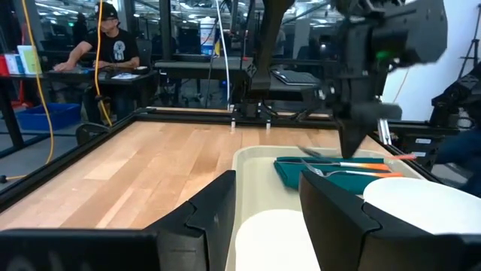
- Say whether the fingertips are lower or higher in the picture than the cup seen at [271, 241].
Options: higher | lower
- higher
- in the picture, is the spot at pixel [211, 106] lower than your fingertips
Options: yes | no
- no
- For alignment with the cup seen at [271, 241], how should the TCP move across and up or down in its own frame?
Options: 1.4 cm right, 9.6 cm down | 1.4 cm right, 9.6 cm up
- 1.4 cm right, 9.6 cm down
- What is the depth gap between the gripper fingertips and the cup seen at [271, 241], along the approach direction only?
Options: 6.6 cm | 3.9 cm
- 6.6 cm
